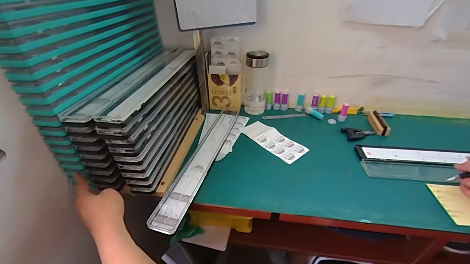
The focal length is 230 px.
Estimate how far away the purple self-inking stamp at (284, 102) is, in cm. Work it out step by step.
Edge pixels: (286, 92), (283, 110)
Actual size ≈ 6.4 cm
Apparent size = √((286 − 283)² + (110 − 92)²) = 18 px
Distance from the camera = focal length × actual size ÷ apparent size = 230 × 6.4 ÷ 18 = 81.8 cm
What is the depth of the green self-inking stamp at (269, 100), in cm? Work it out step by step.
Edge pixels: (269, 91), (268, 110)
Actual size ≈ 6.3 cm
Apparent size = √((269 − 268)² + (110 − 91)²) = 19 px
Distance from the camera = focal length × actual size ÷ apparent size = 230 × 6.3 ÷ 19 = 76.3 cm
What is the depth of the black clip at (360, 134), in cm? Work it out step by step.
Edge pixels: (340, 128), (375, 134)
Actual size ≈ 10.2 cm
Apparent size = √((375 − 340)² + (134 − 128)²) = 36 px
Distance from the camera = focal length × actual size ÷ apparent size = 230 × 10.2 ÷ 36 = 65.2 cm
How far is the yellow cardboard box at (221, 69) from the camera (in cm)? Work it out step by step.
Edge pixels: (224, 36), (223, 109)
Actual size ≈ 23.6 cm
Apparent size = √((224 − 223)² + (109 − 36)²) = 73 px
Distance from the camera = focal length × actual size ÷ apparent size = 230 × 23.6 ÷ 73 = 74.4 cm
